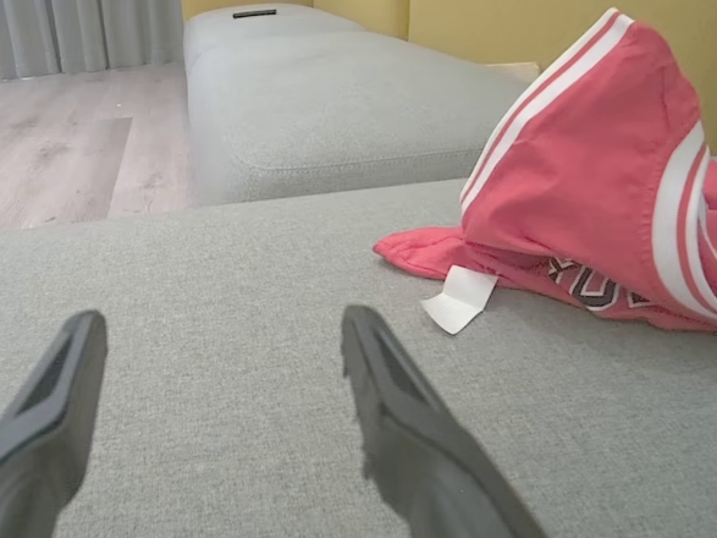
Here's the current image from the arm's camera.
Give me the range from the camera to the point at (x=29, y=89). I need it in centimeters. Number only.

302.9

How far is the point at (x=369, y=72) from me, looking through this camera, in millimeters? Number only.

1074

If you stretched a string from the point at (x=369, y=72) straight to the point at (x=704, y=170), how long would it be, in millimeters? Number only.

822

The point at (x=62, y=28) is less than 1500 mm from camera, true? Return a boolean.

False

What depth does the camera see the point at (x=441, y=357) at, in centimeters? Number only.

32.3

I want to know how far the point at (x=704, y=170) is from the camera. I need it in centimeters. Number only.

32.0

